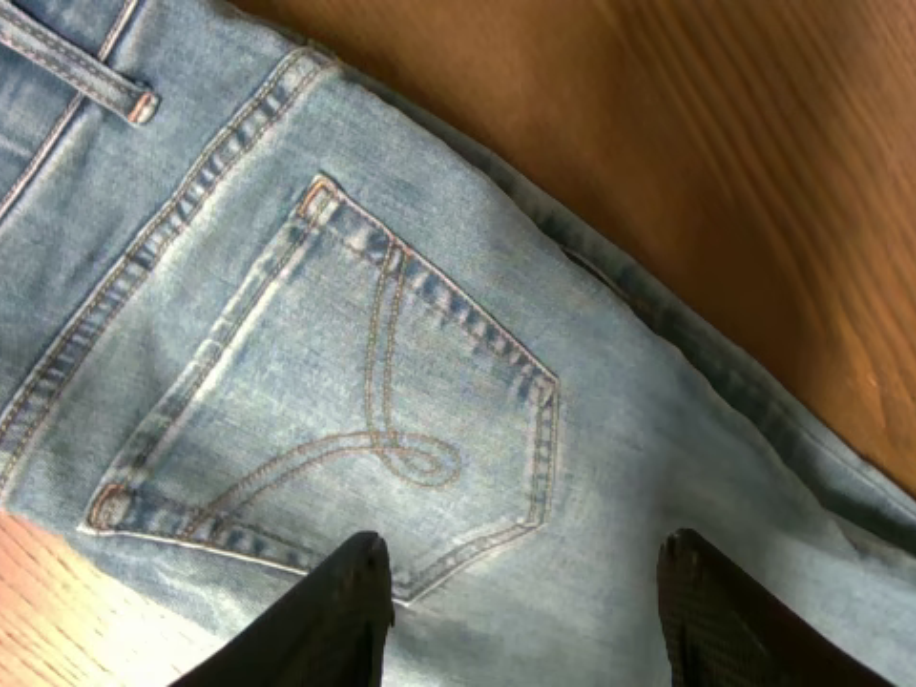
<question>Looking at the image, how far left or right of the fingertips is the stitched back pocket at 353,416?</question>
<answer>0.063 m left</answer>
<question>Determine if the end effector, advanced 0.09 m along its pointing direction, would still be short of the stitched back pocket at 353,416. Reply YES or NO.</question>
<answer>YES</answer>
<question>How far the fingers are from the denim at 281,336?</question>
<answer>0.150 m</answer>
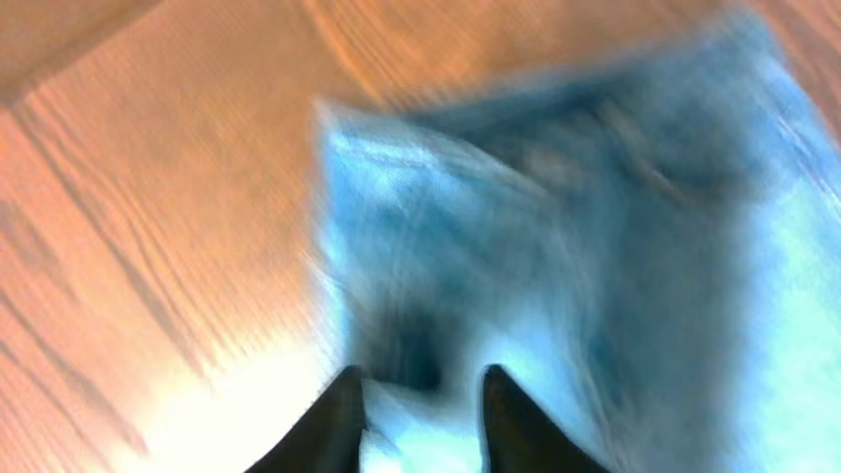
<question>Looking at the image, how far left or right of the fingertips is the denim at 582,221?</question>
<answer>0.101 m right</answer>
<question>Determine if the end effector, advanced 0.12 m along its pointing direction, would still be short of the denim at 582,221. Reply YES or NO.</question>
<answer>YES</answer>
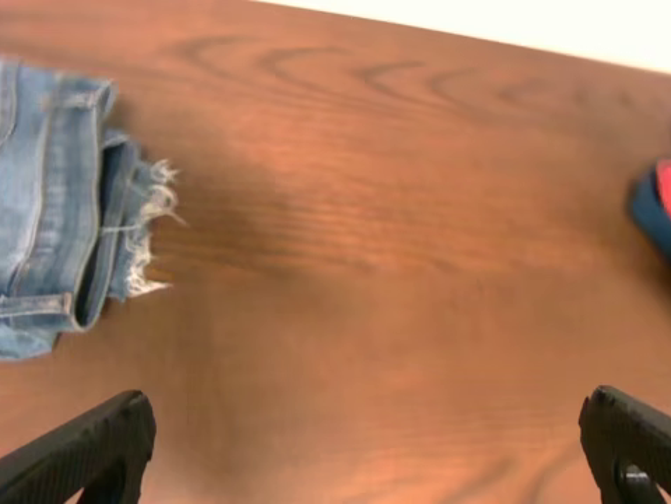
<question>Looking at the image, how far left or right of the fingertips is the denim at 44,195?</question>
<answer>0.226 m left</answer>
<question>Determine if the end effector, advanced 0.5 m along its pointing direction, would still be short of the denim at 44,195. Reply YES or NO.</question>
<answer>NO</answer>
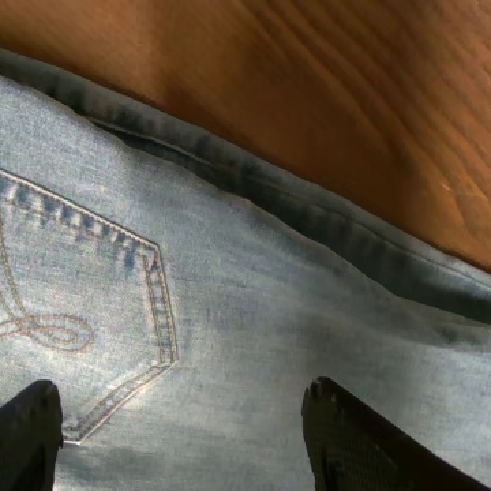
<question>Looking at the image, how far left or right of the fingertips is the denim at 11,233?</question>
<answer>0.073 m left</answer>
<question>Determine if the end effector, advanced 0.057 m along its pointing direction, would still be short of the stitched back pocket at 14,298. Reply YES or NO.</question>
<answer>YES</answer>
